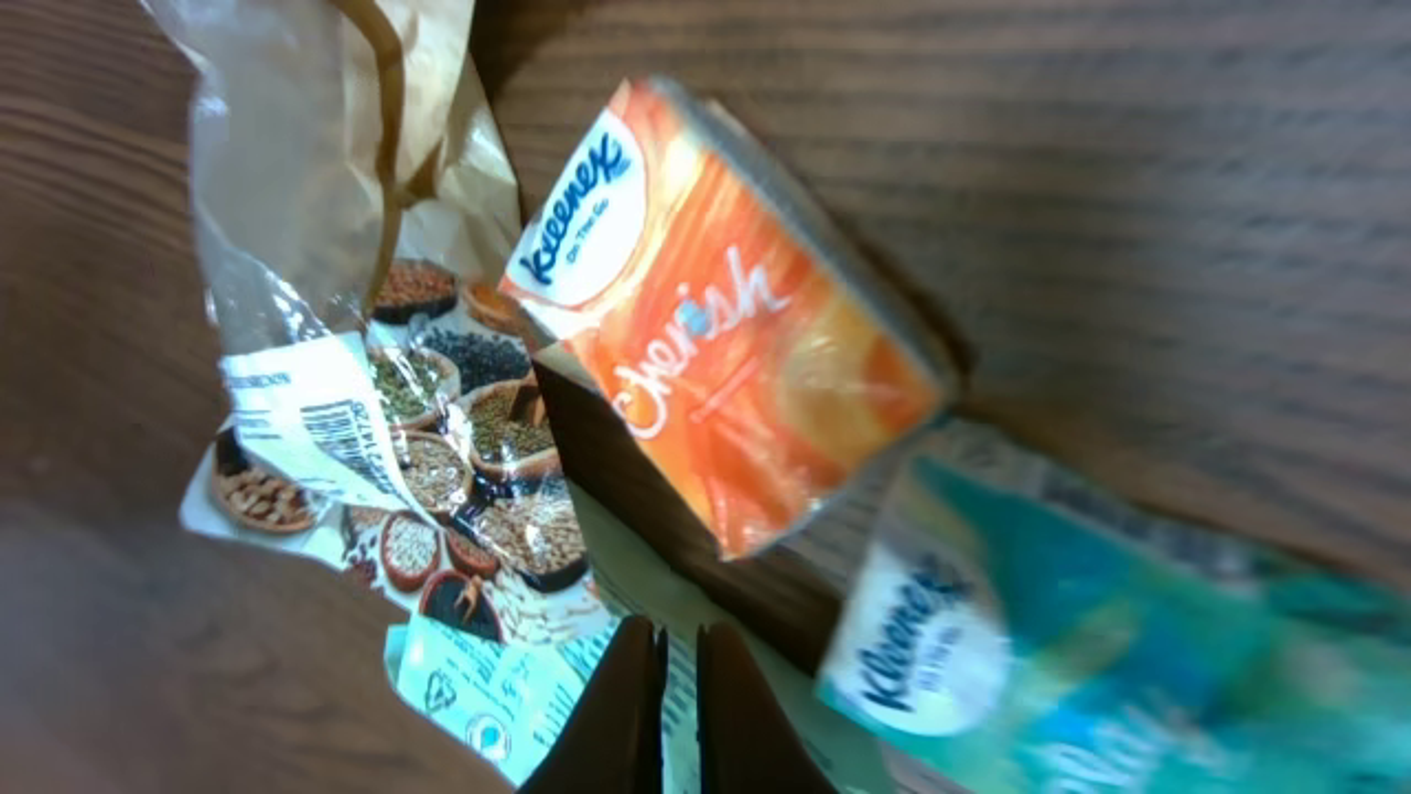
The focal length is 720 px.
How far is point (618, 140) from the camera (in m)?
0.119
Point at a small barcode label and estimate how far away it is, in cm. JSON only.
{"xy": [336, 420], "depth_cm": 12.2}
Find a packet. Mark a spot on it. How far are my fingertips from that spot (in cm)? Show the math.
Where the fingertips would meet: at (698, 656), depth ~ 9.5 cm
Packet: at (757, 353), depth ~ 11.5 cm
Forward = object depth - fingertip depth = 11.5 - 9.5 = 2.0 cm
Right of the fingertips ~ 0.9 cm
Down from the fingertips ~ -4.1 cm
Distance = sqrt(forward**2 + right**2 + down**2) = sqrt(2.0**2 + 0.9**2 + (-4.1)**2) = 4.6 cm
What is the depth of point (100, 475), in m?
0.275
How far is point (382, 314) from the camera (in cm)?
11.9
